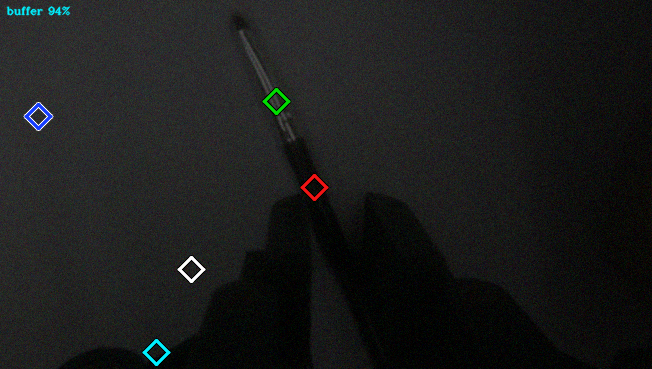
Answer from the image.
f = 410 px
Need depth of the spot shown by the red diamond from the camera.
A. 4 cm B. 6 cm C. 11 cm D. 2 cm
C. 11 cm
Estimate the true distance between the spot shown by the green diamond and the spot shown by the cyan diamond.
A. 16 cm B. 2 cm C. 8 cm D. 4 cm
C. 8 cm
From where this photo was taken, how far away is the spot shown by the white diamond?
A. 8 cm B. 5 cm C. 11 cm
C. 11 cm
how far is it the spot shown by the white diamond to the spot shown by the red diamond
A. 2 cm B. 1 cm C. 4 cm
C. 4 cm
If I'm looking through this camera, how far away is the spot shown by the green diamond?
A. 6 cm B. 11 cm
B. 11 cm
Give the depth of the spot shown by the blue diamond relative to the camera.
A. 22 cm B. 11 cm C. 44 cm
B. 11 cm
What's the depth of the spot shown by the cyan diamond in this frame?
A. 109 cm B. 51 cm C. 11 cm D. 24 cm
C. 11 cm
